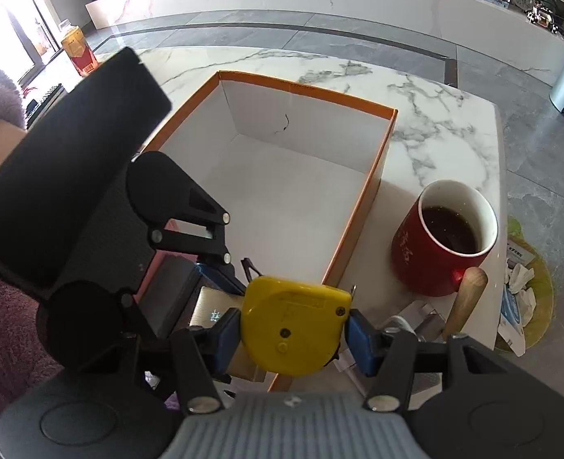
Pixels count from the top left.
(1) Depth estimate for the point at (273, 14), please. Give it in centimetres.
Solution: 141.4
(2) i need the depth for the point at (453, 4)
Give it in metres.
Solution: 0.983
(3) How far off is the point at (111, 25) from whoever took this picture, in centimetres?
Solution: 184.1
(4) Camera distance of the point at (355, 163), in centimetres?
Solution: 32.2
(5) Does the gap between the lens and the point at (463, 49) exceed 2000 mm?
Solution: no
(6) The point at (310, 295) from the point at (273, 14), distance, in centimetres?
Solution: 179.5
